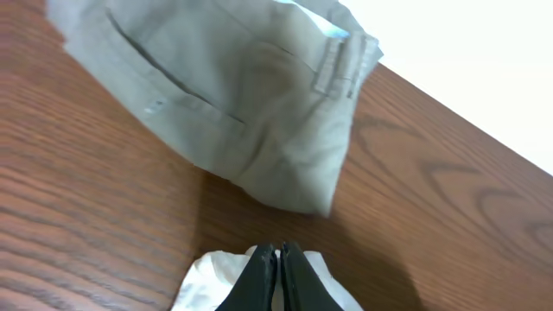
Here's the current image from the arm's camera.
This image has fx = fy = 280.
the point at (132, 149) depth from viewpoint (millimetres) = 230
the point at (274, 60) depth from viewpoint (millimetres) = 225
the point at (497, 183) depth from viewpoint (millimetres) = 388
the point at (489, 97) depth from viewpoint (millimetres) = 343
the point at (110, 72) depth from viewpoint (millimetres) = 201
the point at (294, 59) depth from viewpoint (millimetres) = 225
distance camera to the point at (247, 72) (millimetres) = 224
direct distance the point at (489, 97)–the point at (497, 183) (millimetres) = 128
